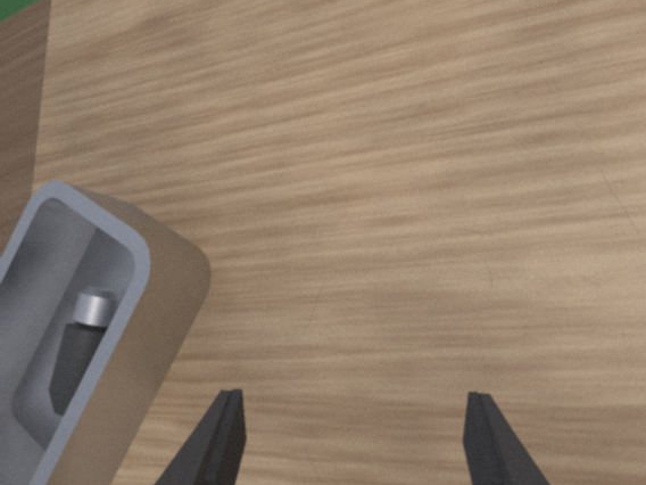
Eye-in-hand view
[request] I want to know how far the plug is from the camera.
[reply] about 18.3 cm
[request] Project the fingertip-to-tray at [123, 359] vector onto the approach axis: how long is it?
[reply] about 3.9 cm
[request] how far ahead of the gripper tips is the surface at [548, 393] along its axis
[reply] about 1.1 cm
